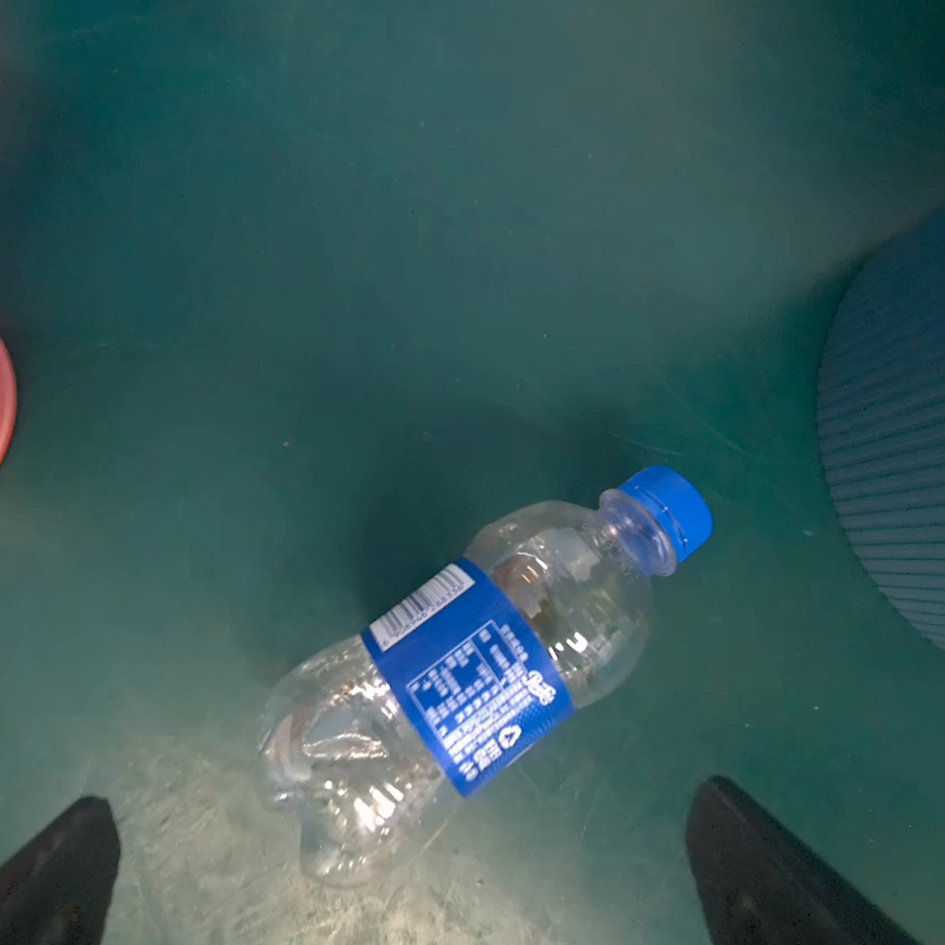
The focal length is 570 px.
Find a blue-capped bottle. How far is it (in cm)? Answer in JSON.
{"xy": [401, 718], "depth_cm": 15.6}
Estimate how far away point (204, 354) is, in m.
0.219
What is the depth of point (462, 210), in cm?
23.5
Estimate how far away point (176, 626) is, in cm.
20.7
